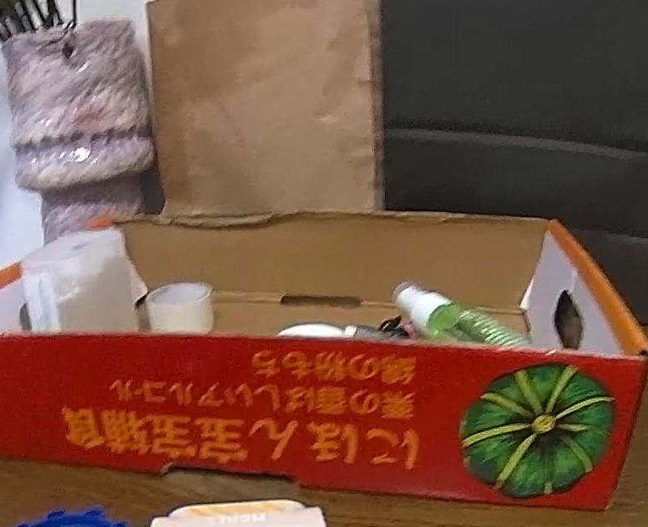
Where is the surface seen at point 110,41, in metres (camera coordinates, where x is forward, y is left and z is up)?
(0.508, 0.178, 0.205)

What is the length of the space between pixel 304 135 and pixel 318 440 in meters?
0.322

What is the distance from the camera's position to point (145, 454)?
254mm

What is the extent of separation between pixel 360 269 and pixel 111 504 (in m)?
0.258

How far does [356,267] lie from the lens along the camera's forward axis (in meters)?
0.450

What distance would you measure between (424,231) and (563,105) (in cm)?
13.7

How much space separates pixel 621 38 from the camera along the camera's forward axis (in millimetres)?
387

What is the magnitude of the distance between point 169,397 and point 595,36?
1.199 ft

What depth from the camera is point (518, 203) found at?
1.437ft

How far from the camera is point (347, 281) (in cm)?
45.4

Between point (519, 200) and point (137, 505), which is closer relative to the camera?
point (137, 505)

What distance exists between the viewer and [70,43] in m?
0.478

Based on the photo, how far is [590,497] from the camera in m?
0.223

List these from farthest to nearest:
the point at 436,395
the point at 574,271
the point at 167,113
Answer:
the point at 167,113, the point at 574,271, the point at 436,395

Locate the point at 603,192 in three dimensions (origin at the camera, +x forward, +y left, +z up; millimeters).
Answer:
(418, -197, 60)

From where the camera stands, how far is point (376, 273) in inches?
17.64

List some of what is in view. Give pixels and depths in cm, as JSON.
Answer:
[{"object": "green spray bottle", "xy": [453, 319], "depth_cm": 30.8}, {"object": "red cardboard box", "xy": [275, 416], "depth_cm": 23.5}, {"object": "white container", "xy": [80, 285], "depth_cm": 31.9}, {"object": "tape roll", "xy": [179, 306], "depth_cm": 39.8}]

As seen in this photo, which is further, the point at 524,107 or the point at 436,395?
the point at 524,107
